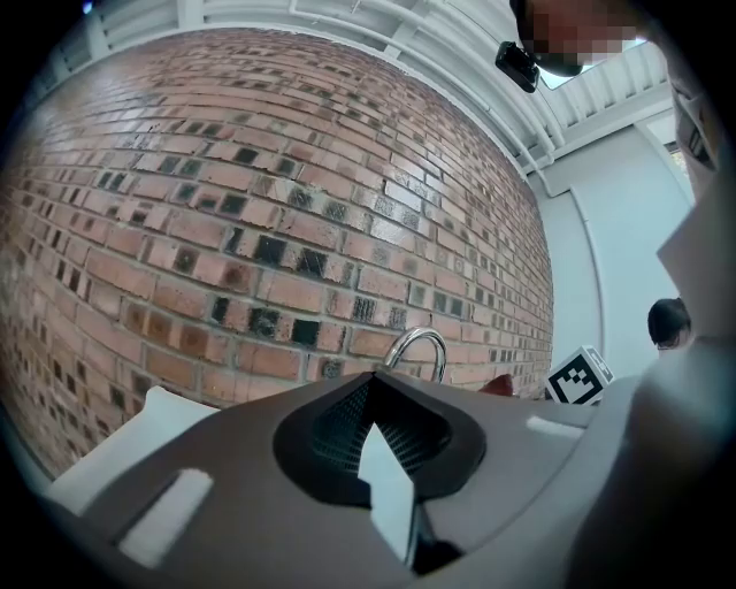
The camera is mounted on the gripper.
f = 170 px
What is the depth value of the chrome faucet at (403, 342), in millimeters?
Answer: ~260 mm
